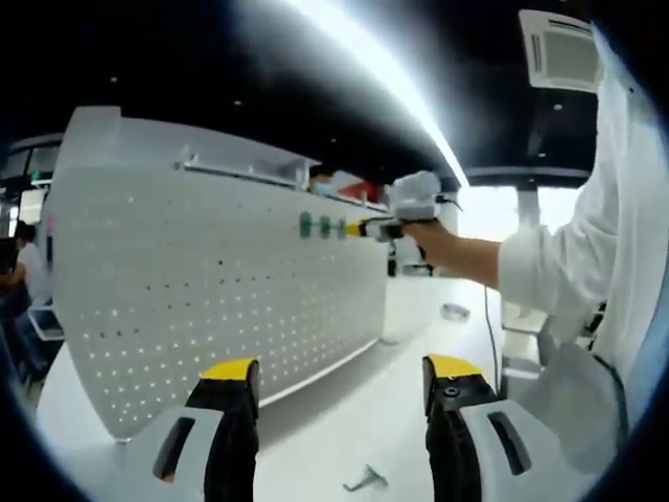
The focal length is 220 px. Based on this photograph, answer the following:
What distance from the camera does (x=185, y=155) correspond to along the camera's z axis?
1.618m

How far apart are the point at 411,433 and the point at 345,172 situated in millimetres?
4425

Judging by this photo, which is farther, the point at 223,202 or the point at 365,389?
the point at 365,389

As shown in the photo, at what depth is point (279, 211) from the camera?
13.20 inches

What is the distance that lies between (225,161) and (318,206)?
2812 millimetres

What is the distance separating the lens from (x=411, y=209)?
0.320 m

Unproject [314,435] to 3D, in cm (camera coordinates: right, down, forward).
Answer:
(-3.6, 26.8, 25.0)

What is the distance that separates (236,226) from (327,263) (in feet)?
0.655

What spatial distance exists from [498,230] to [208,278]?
18.483 ft

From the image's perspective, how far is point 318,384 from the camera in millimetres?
396

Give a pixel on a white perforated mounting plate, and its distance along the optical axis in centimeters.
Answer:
(209, 282), 25.3 centimeters

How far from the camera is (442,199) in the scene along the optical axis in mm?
309

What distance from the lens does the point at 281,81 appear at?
1.891m

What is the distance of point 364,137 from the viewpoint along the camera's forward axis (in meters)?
3.243

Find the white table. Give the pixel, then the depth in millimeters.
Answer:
(345, 418), 293 millimeters

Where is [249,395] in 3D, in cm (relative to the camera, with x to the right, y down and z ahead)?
(-3.8, 6.0, 7.7)

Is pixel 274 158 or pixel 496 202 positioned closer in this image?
pixel 274 158

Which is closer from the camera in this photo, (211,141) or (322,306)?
(322,306)

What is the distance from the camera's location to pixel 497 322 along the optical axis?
2.187 ft

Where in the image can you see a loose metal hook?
[366,479]
